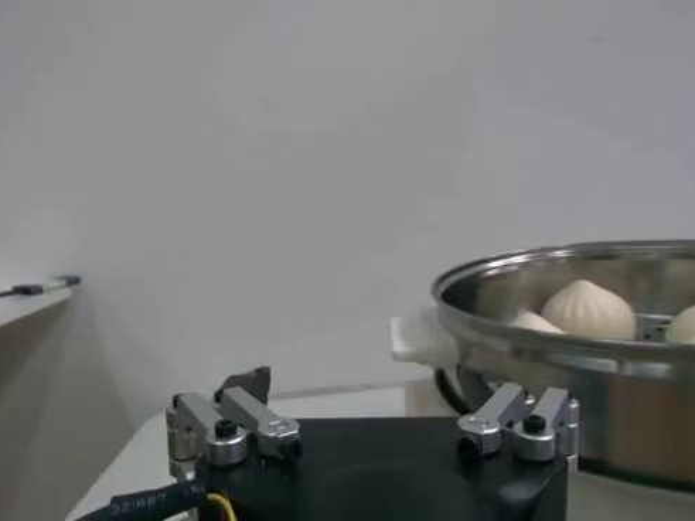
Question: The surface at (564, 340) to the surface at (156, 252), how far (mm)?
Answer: approximately 584 mm

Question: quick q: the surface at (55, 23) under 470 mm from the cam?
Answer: no

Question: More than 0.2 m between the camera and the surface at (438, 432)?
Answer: no

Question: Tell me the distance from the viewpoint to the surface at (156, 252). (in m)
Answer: approximately 0.670 m

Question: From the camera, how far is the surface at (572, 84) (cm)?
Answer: approximately 63.1 cm

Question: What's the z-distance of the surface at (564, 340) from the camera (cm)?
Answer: approximately 23.5 cm

